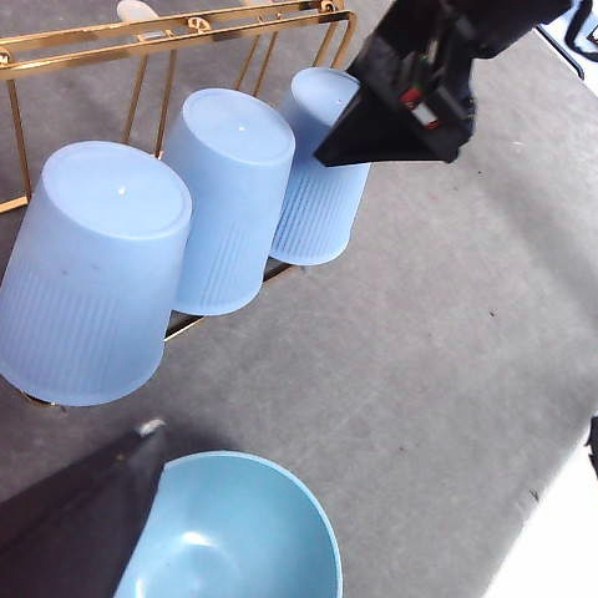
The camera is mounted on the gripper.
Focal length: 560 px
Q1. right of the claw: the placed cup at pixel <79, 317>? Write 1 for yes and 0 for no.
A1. 0

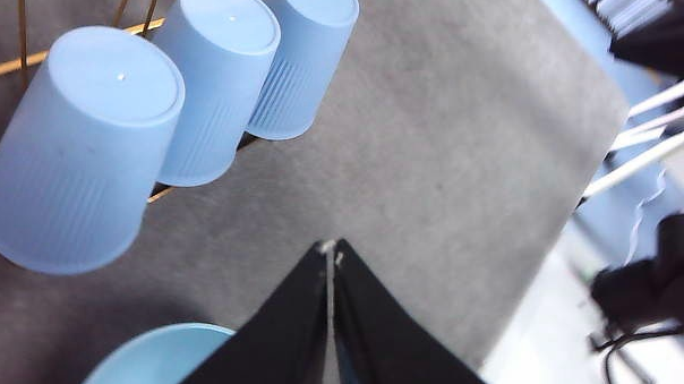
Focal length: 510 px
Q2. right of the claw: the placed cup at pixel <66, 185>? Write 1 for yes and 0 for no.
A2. 0

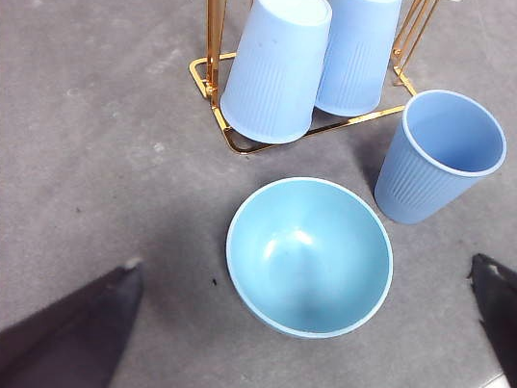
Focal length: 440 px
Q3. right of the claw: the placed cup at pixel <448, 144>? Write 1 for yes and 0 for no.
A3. 1

